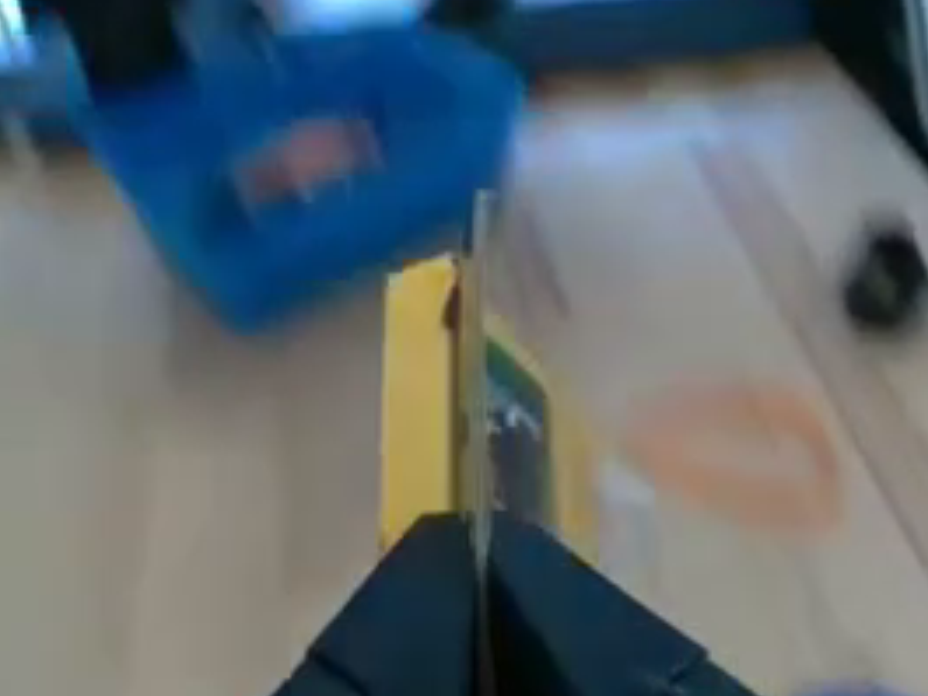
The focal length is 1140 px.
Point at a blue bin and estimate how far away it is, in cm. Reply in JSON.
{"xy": [404, 78], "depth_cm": 51.2}
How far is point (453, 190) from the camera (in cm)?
45.4
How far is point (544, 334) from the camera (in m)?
0.429
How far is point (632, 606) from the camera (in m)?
0.084
